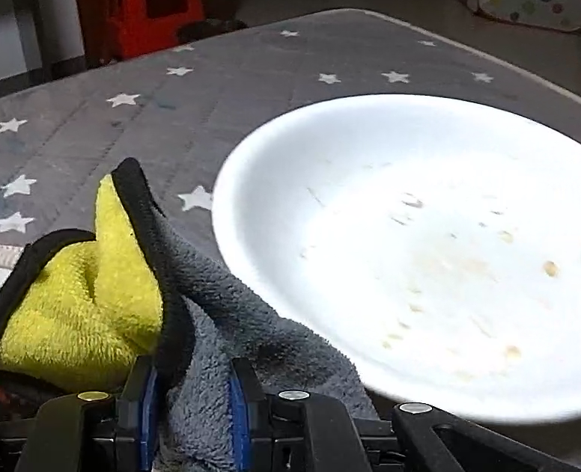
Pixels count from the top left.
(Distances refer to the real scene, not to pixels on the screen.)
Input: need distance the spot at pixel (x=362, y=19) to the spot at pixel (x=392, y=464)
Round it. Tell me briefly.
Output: approx 0.59 m
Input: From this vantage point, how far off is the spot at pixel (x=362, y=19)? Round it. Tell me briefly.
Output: Roughly 0.60 m from the viewpoint.
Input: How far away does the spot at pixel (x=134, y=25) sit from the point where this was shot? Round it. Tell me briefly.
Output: Maybe 1.94 m.
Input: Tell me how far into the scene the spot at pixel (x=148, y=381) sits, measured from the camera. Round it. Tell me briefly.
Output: I'd estimate 0.11 m.
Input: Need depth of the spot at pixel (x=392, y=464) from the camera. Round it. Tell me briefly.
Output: The depth is 0.09 m.
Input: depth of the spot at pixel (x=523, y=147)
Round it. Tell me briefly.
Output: Close to 0.32 m.
